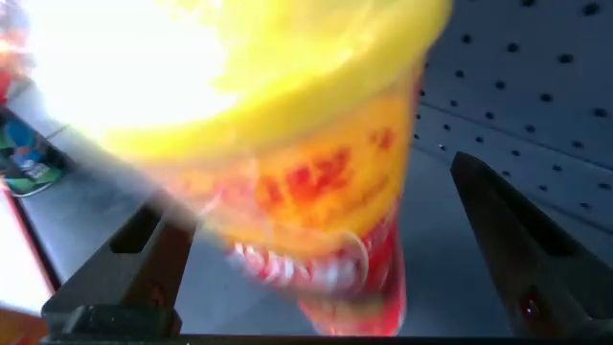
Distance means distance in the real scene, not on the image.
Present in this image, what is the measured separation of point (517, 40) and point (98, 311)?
0.215 metres

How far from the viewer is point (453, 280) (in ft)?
0.665

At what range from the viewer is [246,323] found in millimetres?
213

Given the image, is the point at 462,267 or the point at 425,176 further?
the point at 425,176

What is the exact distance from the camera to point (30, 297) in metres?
0.262

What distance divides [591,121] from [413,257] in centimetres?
12.8

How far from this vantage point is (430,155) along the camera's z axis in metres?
0.271

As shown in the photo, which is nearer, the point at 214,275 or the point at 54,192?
the point at 214,275

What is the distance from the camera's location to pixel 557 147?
0.194 meters

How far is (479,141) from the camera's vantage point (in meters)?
0.233

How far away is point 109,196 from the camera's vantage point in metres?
0.314

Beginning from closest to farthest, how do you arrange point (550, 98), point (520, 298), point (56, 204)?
point (520, 298)
point (550, 98)
point (56, 204)

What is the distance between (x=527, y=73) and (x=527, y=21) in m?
0.030

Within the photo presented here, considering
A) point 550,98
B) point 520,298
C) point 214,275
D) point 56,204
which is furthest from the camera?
point 56,204

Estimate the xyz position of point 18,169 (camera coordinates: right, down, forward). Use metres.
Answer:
(-0.292, -0.004, 0.320)

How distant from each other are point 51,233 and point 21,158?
8.9 cm

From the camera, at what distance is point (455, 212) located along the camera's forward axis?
23.2cm

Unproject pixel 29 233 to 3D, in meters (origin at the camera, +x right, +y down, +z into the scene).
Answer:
(-0.268, 0.058, 0.305)

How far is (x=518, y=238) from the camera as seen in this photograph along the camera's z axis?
0.081m

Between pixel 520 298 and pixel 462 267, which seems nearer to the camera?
pixel 520 298

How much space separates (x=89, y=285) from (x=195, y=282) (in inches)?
7.29

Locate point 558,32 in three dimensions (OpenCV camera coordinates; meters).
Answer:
(0.126, -0.070, 0.155)

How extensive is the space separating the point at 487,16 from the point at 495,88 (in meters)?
0.046
